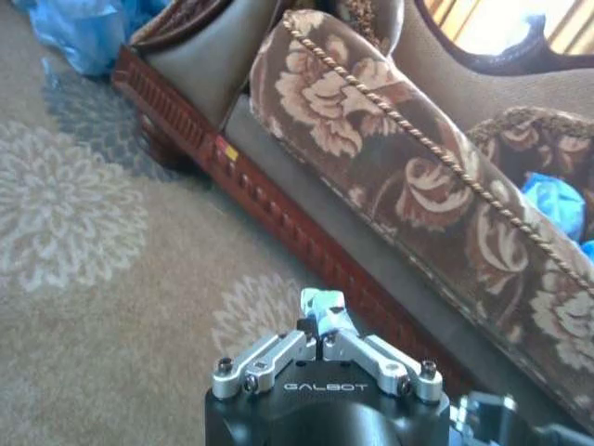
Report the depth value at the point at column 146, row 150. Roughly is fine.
about 777 millimetres
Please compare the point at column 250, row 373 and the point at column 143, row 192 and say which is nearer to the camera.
the point at column 250, row 373
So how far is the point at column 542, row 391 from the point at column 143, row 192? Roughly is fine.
about 949 millimetres
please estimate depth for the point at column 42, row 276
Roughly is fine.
about 444 millimetres
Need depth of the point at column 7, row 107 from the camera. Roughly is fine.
about 588 millimetres
